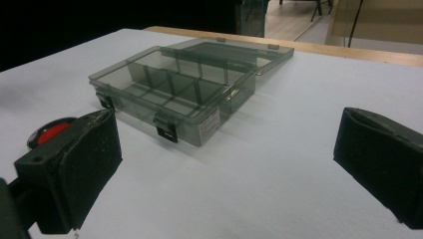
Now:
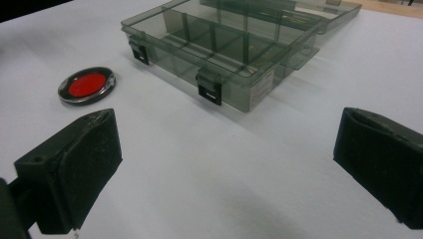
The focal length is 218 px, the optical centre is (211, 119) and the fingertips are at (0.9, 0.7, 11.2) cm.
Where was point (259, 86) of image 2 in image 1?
[207, 123]
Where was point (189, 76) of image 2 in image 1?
[150, 119]
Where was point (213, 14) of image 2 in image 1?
[173, 63]
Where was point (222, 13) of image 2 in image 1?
[181, 62]
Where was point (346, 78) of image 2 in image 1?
[283, 109]
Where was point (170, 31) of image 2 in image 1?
[135, 80]
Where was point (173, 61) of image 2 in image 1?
[135, 107]
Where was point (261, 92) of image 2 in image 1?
[210, 127]
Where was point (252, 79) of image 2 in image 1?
[199, 117]
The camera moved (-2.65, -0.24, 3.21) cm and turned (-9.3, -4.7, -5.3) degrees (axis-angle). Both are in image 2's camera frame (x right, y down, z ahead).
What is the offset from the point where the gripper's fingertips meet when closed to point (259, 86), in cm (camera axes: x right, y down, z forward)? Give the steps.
Match in image 1: (207, 123)
Lens distortion: small
Without the rotation = (207, 123) rotated by (9.3, 4.7, 5.3) degrees = (226, 88)
Parallax in x = 226 − 259 = -33 px
Pixels from centre = 226 − 211 = 15 px
Depth = (focal length × move right − pixels from centre × move ahead) / parallax = (218 × (-2.65) − 15 × 3.21) / (-33) = (-577.7 − 48.15) / (-33) = -625.85 / (-33) = 19.0 cm
Right of the camera = (x − centre x) × depth / focal length = (259 − 211) × 19.0 / 218 = 4.2 cm
Down from the camera = (y − centre y) × depth / focal length = (86 − 119) × 19.0 / 218 = -2.9 cm
Offset = (right, down, depth) − fingertips = (4.2, -2.9, 19.0) − (0.9, 0.7, 11.2) = (3.3, -3.6, 7.8) cm
Between the fingers? no
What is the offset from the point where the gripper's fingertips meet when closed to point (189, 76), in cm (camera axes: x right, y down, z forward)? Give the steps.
Match in image 1: (150, 119)
Lens distortion: small
Without the rotation = (150, 119) rotated by (9.3, 4.7, 5.3) degrees = (170, 79)
Parallax in x = 170 − 189 = -19 px
Pixels from centre = 170 − 211 = -41 px
Depth = (focal length × move right − pixels from centre × move ahead) / parallax = (218 × (-2.65) − (-41) × 3.21) / (-19) = (-577.7 − (-131.61)) / (-19) = -446.09 / (-19) = 23.5 cm
Right of the camera = (x − centre x) × depth / focal length = (189 − 211) × 23.5 / 218 = -2.4 cm
Down from the camera = (y − centre y) × depth / focal length = (76 − 119) × 23.5 / 218 = -4.6 cm
Offset = (right, down, depth) − fingertips = (-2.4, -4.6, 23.5) − (0.9, 0.7, 11.2) = (-3.3, -5.3, 12.3) cm
Between the fingers? no
